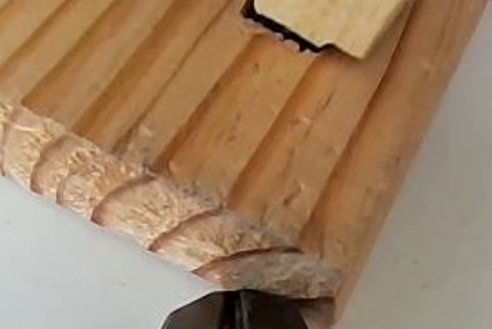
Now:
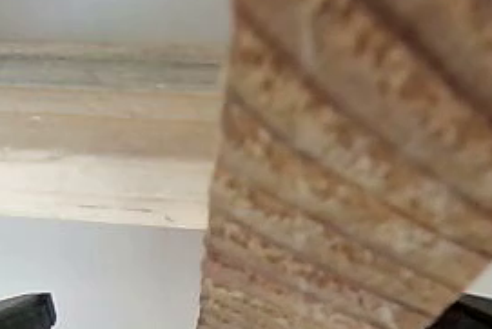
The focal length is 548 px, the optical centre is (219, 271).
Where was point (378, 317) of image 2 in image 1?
moved
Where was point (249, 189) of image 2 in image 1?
moved
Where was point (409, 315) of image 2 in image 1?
moved
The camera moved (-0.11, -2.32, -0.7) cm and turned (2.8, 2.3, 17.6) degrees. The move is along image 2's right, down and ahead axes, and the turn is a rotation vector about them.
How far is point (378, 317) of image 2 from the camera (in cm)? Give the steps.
In image 1: it moved, so can't triangulate
Estimated depth ≈ 7.3 cm
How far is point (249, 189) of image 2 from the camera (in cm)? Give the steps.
In image 1: it moved, so can't triangulate
Estimated depth ≈ 6.0 cm
